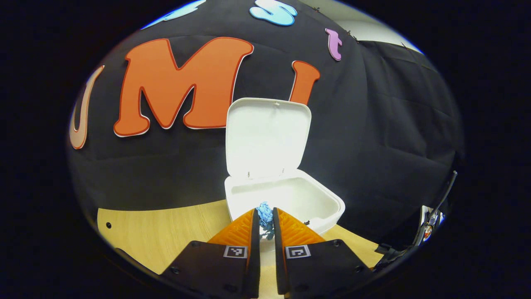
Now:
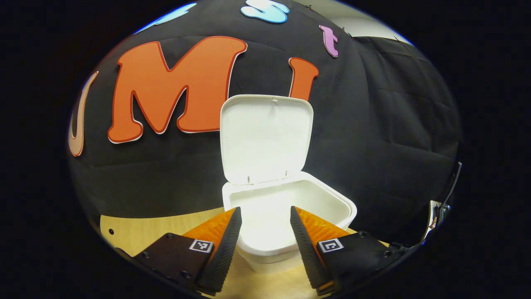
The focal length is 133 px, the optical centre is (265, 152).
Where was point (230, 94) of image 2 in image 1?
[235, 94]
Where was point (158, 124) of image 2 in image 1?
[165, 119]
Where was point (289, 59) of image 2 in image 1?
[293, 62]
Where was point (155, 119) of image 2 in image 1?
[162, 115]
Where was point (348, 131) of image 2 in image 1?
[345, 133]
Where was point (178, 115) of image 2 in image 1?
[184, 112]
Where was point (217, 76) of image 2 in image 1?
[223, 77]
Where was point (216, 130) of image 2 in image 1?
[221, 127]
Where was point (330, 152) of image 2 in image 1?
[326, 152]
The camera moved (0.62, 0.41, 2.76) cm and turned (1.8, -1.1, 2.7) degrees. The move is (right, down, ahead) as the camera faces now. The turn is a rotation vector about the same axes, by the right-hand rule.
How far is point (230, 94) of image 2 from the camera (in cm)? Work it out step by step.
Same point in image 1: (235, 94)
Lens distortion: too large to triangulate
Depth by eye ≈ 29.8 cm
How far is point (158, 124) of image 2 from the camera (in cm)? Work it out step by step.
Same point in image 1: (165, 119)
Lens distortion: too large to triangulate
Depth by eye ≈ 23.5 cm
